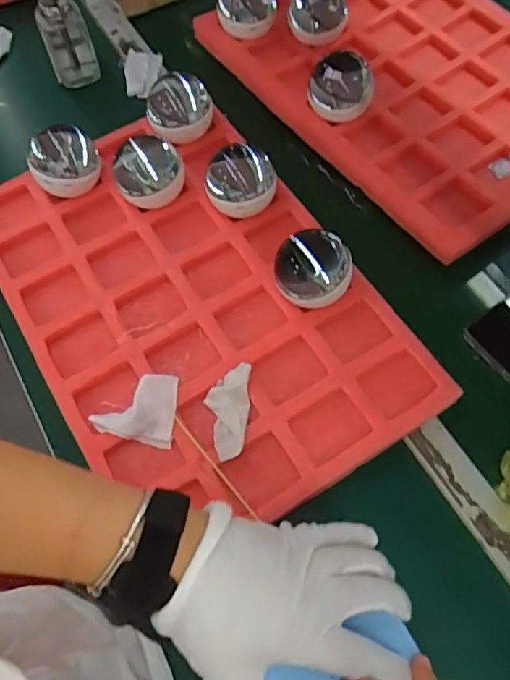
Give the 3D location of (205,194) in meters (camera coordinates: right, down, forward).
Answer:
(-0.057, -0.165, 0.624)

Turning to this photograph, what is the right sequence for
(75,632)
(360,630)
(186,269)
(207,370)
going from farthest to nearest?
1. (186,269)
2. (207,370)
3. (75,632)
4. (360,630)

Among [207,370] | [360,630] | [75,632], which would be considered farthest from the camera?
[207,370]

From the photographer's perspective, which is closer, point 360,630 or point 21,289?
point 360,630

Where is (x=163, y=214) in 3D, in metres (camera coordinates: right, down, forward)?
(-0.105, -0.145, 0.637)

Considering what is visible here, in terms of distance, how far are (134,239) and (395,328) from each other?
1.004ft

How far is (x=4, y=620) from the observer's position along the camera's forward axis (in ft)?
1.278

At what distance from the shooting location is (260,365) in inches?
21.25

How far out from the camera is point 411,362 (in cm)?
53.8

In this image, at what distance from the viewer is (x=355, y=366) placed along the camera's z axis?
1.761ft

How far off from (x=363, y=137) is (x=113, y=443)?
455mm

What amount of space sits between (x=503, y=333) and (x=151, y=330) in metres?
0.366

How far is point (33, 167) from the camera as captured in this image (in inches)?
23.67

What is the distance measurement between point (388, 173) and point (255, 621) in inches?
20.09

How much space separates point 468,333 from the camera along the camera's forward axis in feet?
1.899

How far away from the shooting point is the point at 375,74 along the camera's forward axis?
2.354 ft

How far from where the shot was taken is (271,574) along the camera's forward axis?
0.309 metres

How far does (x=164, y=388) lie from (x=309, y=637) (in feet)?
0.908

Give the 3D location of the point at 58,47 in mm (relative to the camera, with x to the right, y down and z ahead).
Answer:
(-262, -391, 745)

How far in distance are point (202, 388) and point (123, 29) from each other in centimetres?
66.3

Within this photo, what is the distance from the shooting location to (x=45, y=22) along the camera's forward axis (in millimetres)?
709

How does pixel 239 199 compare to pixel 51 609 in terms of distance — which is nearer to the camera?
pixel 51 609

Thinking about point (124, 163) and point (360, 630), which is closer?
point (360, 630)
